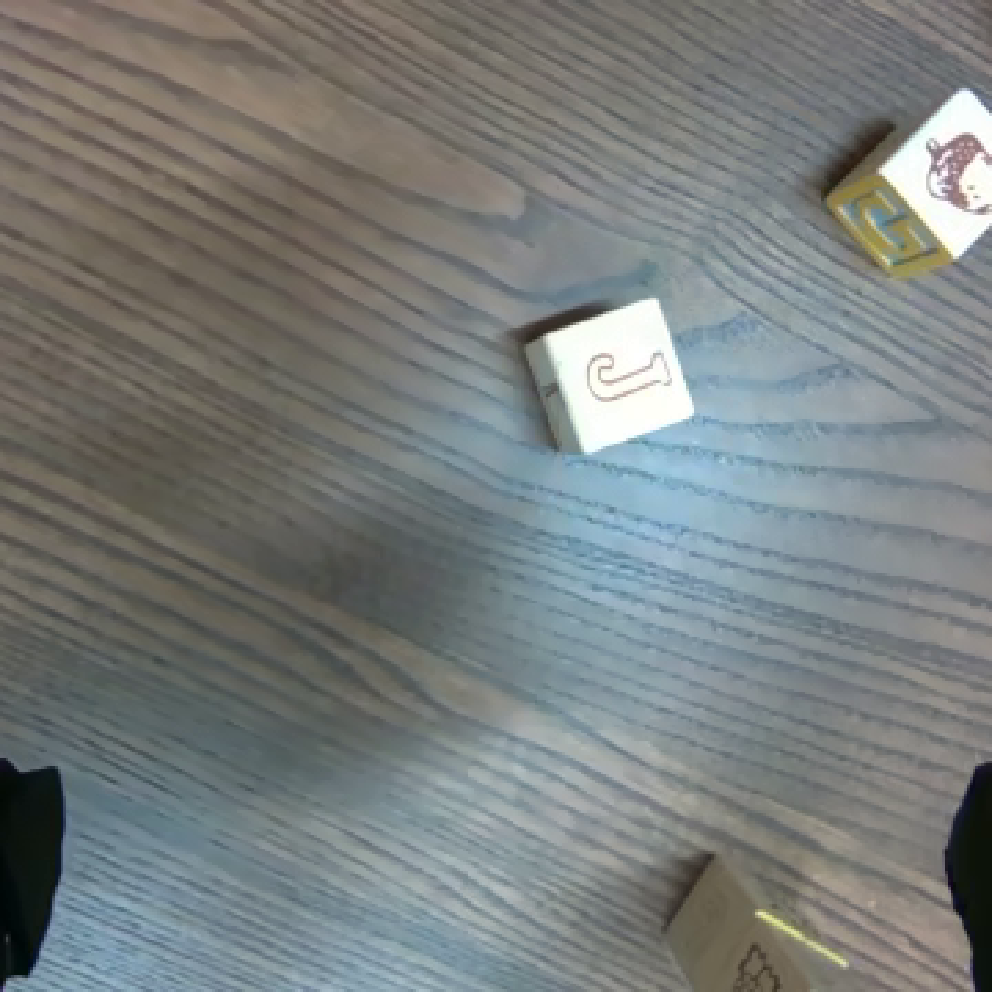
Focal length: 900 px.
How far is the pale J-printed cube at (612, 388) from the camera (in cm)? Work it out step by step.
Physical size ≈ 3.0 cm
Edge pixels: (588, 319), (630, 438)
Size in the image = √((630 − 588)² + (438 − 319)²) = 126 px
Depth = focal length × physical size / size in the image = 900 × 3.0 / 126 = 21.4 cm
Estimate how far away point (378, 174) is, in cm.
23.4
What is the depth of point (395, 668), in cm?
24.3
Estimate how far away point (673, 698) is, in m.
0.25
